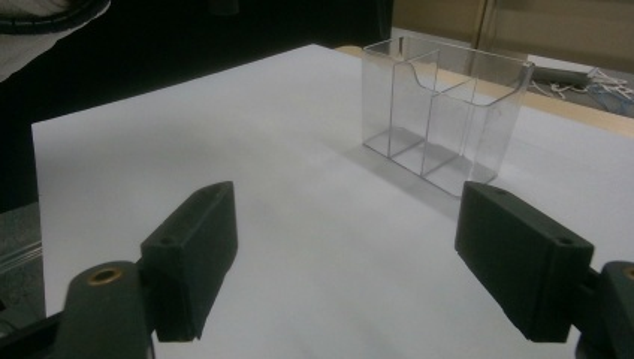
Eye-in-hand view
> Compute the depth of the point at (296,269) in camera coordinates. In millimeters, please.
About 232 mm from the camera.
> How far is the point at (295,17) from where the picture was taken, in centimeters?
Looks like 102.1 cm.
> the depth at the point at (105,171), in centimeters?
Maybe 35.0 cm.
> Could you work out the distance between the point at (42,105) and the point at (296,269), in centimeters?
Around 94.1 cm, point to point.
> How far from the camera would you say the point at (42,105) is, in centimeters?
About 82.4 cm.
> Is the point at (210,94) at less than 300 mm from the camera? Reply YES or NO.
NO
